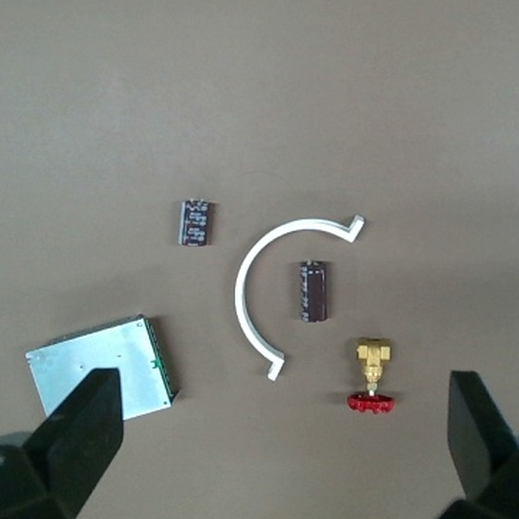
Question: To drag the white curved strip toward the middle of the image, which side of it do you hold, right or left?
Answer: left

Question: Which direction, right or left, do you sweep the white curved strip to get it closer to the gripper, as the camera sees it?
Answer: left

